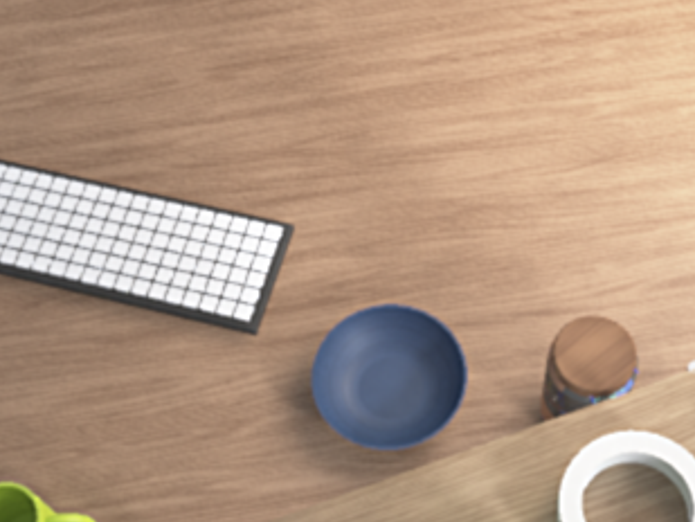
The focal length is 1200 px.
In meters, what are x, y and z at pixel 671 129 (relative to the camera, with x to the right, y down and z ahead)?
(0.358, -0.145, 1.310)

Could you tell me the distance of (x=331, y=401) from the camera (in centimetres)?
117.9

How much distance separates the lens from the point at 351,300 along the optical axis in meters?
1.25

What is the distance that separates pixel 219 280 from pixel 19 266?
217 millimetres

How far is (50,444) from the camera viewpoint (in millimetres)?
1206

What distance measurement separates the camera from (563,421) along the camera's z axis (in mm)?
855

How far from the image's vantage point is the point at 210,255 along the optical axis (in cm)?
127.0

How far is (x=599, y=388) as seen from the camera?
1.03 meters

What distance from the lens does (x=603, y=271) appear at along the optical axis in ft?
4.06

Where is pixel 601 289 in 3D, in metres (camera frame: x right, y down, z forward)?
(0.263, 0.029, 1.229)

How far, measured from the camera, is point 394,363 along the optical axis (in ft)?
3.96

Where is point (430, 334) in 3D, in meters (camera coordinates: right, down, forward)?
(0.084, 0.074, 1.199)

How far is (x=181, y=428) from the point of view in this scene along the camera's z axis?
1.20 m
